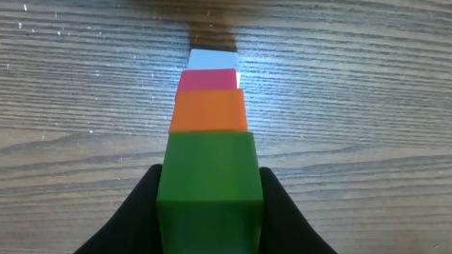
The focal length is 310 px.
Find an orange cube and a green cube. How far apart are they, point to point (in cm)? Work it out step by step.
Orange cube: pixel (208, 109), depth ≈ 10.5 cm
Green cube: pixel (210, 189), depth ≈ 7.7 cm
Difference in the image plane ≈ 1.8 cm
Depth difference = 10.5 - 7.7 = 2.8 cm
Distance = sqrt(difference in the image plane^2 + depth difference^2) = sqrt(1.8^2 + 2.8^2) = 3.3 cm
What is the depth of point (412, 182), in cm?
21.3
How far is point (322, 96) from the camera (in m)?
0.183
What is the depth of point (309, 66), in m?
0.174
